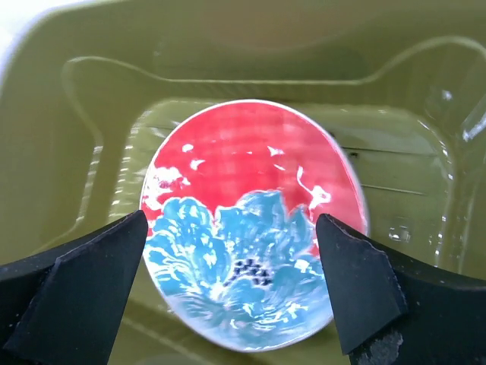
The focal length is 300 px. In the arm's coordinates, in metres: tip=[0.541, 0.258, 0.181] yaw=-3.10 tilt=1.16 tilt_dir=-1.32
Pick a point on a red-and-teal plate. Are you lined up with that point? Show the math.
Red-and-teal plate: pixel (251, 228)
Going straight down, the gripper lands at: (276, 230)
Gap right in the image ≈ -0.019 m
Gap up in the image ≈ 0.002 m
Image right, in the arm's axes = (cos(yaw), sin(yaw)) = (cos(-3.10), sin(-3.10)) = (-0.999, -0.042)
Image up, in the arm's axes = (-sin(yaw), cos(yaw)) = (0.042, -0.999)
Move = gap right × image right + gap up × image up = -0.019 × (-0.999, -0.042) + 0.002 × (0.042, -0.999) = (0.019, -0.001) m
Goal = tip + move = (0.541, 0.258) + (0.019, -0.001) = (0.560, 0.257) m
Distance to move = √(0.019² + (-0.001)²) = 0.019 m
Lined up (within 0.02 m)? 0.019 < 0.02, so yes
